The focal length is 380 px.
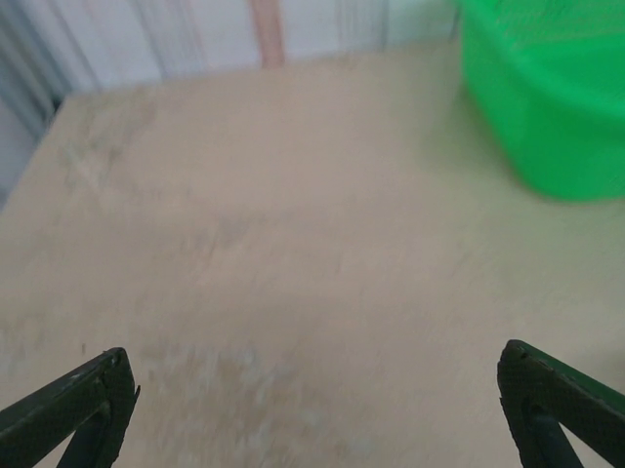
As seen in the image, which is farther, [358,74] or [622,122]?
[358,74]

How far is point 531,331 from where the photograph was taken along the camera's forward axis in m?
0.213

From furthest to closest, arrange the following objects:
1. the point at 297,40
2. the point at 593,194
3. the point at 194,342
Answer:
the point at 297,40 > the point at 593,194 > the point at 194,342

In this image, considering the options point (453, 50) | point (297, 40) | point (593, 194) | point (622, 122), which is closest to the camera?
point (622, 122)

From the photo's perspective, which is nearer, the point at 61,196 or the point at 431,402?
the point at 431,402

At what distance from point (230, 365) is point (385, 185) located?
173 mm

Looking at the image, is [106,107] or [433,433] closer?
[433,433]

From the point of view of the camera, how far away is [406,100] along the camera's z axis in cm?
36.8

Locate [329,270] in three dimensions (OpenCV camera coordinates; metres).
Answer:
(0.014, 0.026, 0.254)

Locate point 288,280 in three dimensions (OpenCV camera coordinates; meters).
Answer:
(-0.013, 0.032, 0.253)

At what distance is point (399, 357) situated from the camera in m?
0.212

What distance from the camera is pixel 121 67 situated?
0.474 m

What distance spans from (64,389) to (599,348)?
24.4 cm

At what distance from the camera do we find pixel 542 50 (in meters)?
0.382

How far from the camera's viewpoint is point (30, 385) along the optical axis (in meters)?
0.225

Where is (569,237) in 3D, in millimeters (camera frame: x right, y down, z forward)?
(173, 4, 249)

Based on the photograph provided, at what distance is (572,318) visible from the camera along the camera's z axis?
0.215m

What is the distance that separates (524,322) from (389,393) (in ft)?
0.294

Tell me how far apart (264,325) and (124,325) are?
9.2cm

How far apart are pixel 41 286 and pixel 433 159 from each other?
314 mm

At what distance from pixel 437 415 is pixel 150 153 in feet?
1.050

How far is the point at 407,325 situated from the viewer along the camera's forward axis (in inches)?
8.80

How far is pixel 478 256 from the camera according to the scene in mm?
248
